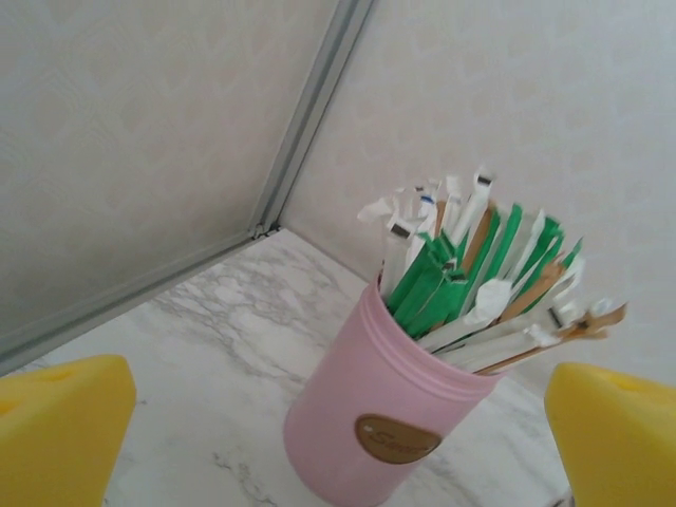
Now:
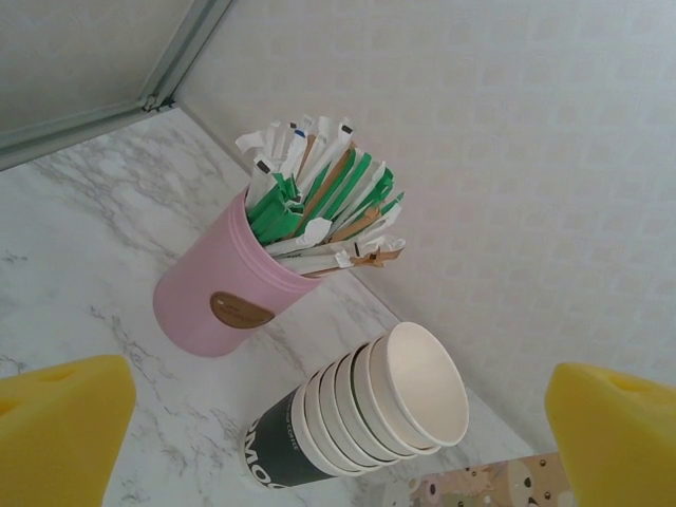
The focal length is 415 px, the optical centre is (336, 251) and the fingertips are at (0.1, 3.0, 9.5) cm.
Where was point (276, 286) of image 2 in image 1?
[440, 395]
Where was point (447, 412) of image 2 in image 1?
out of view
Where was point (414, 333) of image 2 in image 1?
out of view
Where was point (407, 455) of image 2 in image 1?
out of view
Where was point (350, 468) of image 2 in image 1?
out of view
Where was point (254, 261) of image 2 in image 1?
[406, 363]
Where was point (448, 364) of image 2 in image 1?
out of view
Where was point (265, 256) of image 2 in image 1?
[420, 353]
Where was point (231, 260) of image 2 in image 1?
[375, 368]
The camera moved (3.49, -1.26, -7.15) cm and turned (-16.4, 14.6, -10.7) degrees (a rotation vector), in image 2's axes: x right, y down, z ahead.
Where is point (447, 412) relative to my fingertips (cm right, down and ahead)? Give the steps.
Same point in image 1: out of view, so can't triangulate
Estimated depth ≈ 30.7 cm
Right of the camera = (x - centre x) · depth / focal length = (447 - 336) · 30.7 / 415 = 8.2 cm
Down from the camera = (y - centre y) · depth / focal length = (412 - 251) · 30.7 / 415 = 11.9 cm
From the fingertips = (right, down, depth) - fingertips = (8.2, 11.9, 30.7) - (0.1, 3.0, 9.5) = (8.1, 8.9, 21.2) cm
Would closing now pinch that exact spot? no
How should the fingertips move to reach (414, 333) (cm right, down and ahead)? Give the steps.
Same point in image 1: out of view, so can't triangulate
Estimated depth ≈ 31.5 cm
Right of the camera = (x - centre x) · depth / focal length = (414 - 336) · 31.5 / 415 = 5.9 cm
Down from the camera = (y - centre y) · depth / focal length = (333 - 251) · 31.5 / 415 = 6.2 cm
From the fingertips = (right, down, depth) - fingertips = (5.9, 6.2, 31.5) - (0.1, 3.0, 9.5) = (5.8, 3.2, 22.0) cm
Would closing now pinch that exact spot? no
